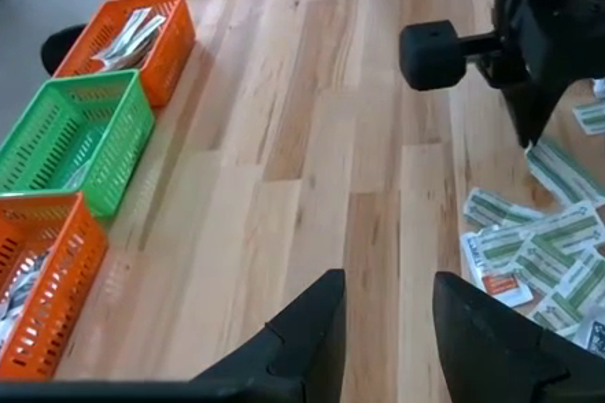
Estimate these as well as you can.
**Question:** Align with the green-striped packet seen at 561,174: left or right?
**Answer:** right

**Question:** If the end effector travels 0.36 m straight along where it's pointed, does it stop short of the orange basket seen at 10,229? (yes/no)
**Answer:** no

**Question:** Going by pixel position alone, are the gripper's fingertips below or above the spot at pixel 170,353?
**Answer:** above

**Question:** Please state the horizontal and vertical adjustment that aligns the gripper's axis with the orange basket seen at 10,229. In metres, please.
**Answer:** left: 0.32 m; down: 0.09 m

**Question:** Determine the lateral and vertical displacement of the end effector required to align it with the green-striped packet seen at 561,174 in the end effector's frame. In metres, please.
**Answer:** right: 0.15 m; down: 0.03 m

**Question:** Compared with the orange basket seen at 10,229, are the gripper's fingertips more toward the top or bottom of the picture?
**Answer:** bottom

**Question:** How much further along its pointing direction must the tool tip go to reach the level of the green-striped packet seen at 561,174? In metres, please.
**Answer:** 0.24 m

